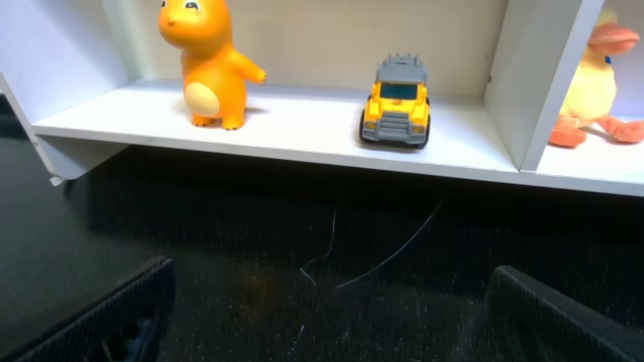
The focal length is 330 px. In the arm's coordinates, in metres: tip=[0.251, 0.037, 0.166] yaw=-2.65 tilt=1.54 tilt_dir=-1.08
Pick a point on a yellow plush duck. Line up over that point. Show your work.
Yellow plush duck: pixel (599, 85)
Spot straight below the gripper: below the image
Error right in the image ~ 0.246 m
Error up in the image ~ 0.250 m
Image right, in the arm's axes = (cos(yaw), sin(yaw)) = (cos(-2.65), sin(-2.65)) = (-0.882, -0.472)
Image up, in the arm's axes = (-sin(yaw), cos(yaw)) = (0.472, -0.882)
Move = error right * image right + error up * image up = 0.246 * (-0.882, -0.472) + 0.250 * (0.472, -0.882) = (-0.099, -0.337) m
New position = tip + move = (0.251, 0.037) + (-0.099, -0.337) = (0.152, -0.300) m
Distance to move = sqrt((-0.099)**2 + (-0.337)**2) = 0.351 m
Lined up before moving (within 0.02 m)? 0.351 >= 0.02, so no
